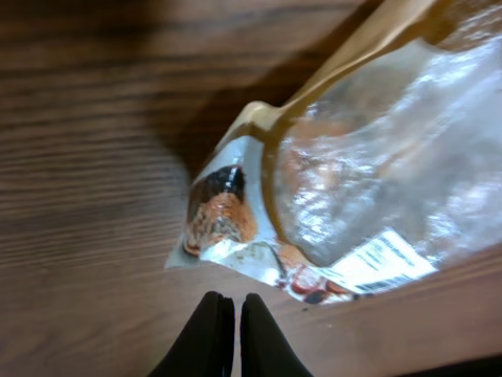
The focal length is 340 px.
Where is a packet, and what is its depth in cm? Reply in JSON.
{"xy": [364, 182], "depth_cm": 11.1}
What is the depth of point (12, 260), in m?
0.15
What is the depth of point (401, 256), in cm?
12.8
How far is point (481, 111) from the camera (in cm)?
10.5
